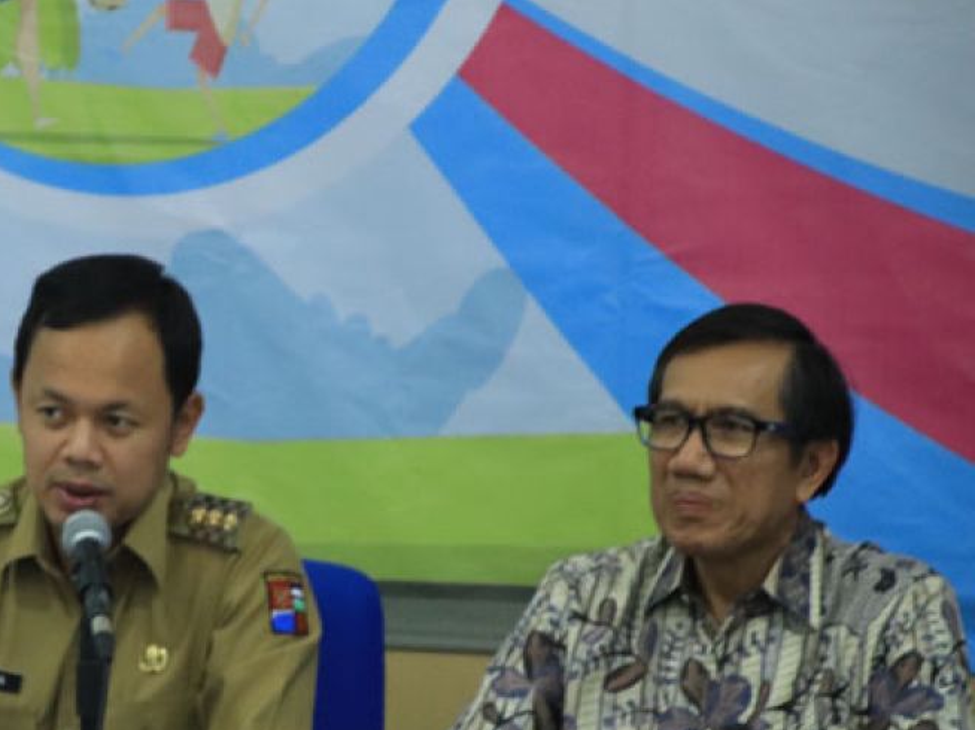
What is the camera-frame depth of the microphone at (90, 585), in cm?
739.4
